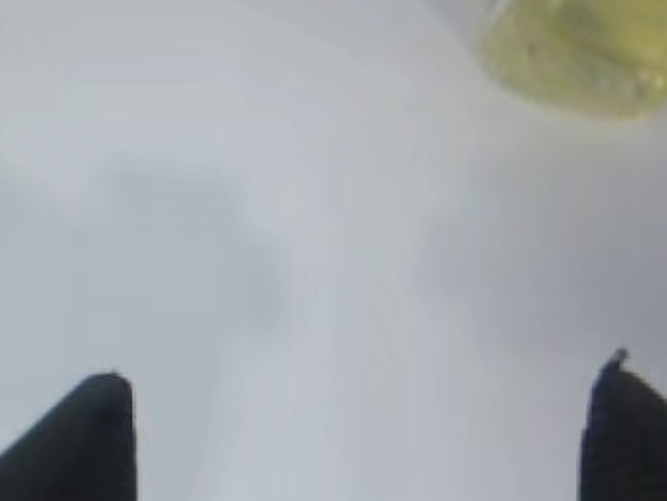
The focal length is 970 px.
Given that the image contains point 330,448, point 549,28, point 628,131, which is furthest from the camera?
point 628,131

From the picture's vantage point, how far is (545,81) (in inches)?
10.67

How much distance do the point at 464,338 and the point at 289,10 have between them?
10.9 centimetres

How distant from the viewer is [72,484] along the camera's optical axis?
0.317ft

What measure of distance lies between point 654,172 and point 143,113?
0.151 meters

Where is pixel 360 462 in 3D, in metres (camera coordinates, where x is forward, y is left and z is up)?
(0.265, -0.007, -0.057)

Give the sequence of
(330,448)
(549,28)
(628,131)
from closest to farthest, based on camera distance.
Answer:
(549,28)
(330,448)
(628,131)

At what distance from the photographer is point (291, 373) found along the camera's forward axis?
267mm

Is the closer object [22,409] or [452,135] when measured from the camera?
[22,409]

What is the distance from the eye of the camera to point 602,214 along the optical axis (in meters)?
0.284

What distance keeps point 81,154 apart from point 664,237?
16.9 cm

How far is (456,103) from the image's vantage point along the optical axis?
0.286 m

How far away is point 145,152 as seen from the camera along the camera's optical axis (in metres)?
0.274

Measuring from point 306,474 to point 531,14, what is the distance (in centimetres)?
13.4

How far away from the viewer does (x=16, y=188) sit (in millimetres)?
269

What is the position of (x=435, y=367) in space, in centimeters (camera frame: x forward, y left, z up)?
(27.1, -2.8, -3.2)

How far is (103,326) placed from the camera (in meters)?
0.265

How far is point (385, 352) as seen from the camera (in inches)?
10.66

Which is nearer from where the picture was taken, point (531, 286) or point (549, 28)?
point (549, 28)

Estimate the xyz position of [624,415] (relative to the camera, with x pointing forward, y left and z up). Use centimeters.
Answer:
(10.6, -3.1, -1.8)

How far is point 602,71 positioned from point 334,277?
0.092 meters

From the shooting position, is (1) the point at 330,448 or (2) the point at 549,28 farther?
(1) the point at 330,448

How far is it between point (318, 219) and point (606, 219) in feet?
0.277
